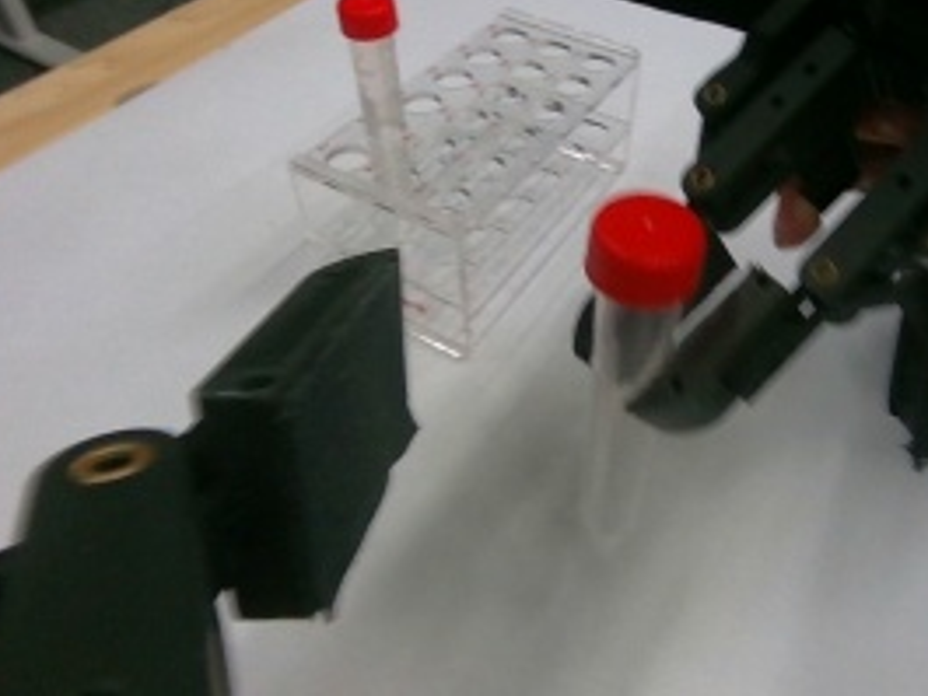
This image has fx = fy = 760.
The physical width of the red cap @ (x=646, y=250) comes out to 20mm.
